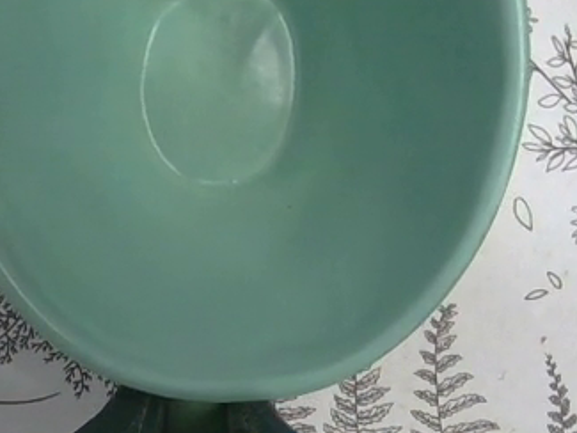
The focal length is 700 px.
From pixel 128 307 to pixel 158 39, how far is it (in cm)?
6.2

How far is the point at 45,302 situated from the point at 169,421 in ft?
0.100

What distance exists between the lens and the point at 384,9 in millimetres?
130

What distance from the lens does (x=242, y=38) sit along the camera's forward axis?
153 millimetres

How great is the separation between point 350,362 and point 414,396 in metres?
0.071

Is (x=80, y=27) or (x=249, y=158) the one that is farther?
(x=249, y=158)

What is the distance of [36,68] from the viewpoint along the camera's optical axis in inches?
4.75

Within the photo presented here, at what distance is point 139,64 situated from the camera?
0.486 ft

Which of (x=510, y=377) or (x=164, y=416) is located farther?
(x=510, y=377)

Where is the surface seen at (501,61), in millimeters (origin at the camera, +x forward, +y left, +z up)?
(110, -31, 22)

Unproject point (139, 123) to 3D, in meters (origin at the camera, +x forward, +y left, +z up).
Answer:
(0.149, 0.032, 0.020)

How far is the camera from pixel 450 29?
118 millimetres

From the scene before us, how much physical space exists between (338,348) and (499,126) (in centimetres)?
4.1

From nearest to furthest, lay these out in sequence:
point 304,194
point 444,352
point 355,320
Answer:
point 355,320, point 304,194, point 444,352

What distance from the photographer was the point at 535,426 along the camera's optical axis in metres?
0.176

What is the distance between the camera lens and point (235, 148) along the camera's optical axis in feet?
0.510

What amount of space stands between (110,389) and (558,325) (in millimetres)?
110

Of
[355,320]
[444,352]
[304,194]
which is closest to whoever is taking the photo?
[355,320]

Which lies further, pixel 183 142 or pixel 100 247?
pixel 183 142

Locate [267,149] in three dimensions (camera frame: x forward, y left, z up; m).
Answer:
(0.155, 0.005, 0.014)

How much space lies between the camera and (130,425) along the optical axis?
0.100 metres

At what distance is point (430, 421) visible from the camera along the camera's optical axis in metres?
0.173

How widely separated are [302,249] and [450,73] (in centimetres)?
3.9
